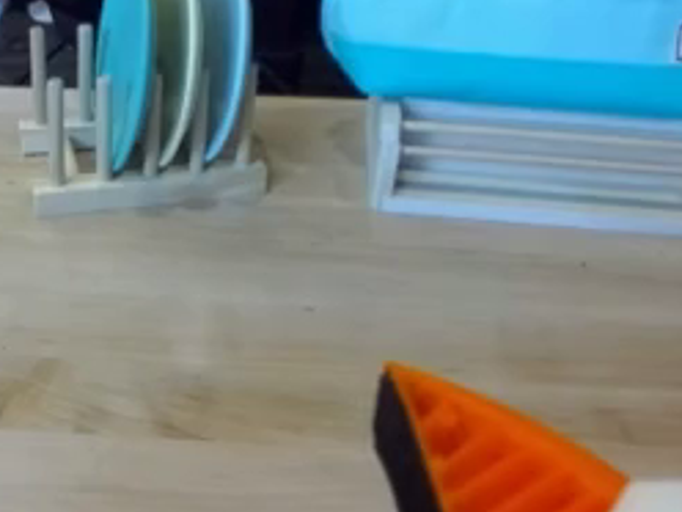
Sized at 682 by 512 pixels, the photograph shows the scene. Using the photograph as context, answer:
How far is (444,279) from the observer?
508 mm

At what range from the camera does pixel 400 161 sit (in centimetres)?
54.6

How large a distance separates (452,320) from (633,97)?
0.155m

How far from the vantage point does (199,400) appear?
1.359 ft

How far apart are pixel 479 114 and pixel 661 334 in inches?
5.49

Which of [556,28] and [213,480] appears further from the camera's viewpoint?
[556,28]

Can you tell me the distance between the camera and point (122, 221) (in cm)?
51.8

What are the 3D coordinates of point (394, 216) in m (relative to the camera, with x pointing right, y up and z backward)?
(0.026, 0.021, -0.552)

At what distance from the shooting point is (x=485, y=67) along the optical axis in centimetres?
53.7

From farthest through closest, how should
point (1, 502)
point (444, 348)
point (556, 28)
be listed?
1. point (556, 28)
2. point (444, 348)
3. point (1, 502)

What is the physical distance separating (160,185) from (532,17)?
201 millimetres

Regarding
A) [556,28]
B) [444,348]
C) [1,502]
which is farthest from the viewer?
[556,28]

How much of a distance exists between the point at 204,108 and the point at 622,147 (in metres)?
0.211

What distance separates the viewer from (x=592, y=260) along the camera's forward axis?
0.538 metres

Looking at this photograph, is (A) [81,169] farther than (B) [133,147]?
Yes

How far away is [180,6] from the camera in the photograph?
1.574ft

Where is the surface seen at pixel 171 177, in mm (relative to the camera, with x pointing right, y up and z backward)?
(-89, 42, -530)

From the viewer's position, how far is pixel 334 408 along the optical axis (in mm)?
422

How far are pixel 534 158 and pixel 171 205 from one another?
0.188 metres

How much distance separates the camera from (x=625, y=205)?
564mm

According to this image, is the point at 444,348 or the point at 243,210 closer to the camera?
the point at 444,348

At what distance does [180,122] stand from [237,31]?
0.165ft

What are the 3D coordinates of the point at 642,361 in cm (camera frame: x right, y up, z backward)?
(12.9, -4.8, -47.4)
